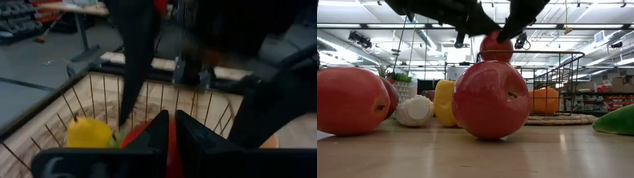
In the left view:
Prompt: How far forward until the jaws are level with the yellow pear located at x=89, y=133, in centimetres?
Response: approximately 12.2 centimetres

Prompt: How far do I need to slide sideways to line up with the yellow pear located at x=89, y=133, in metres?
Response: 0.124 metres to the left

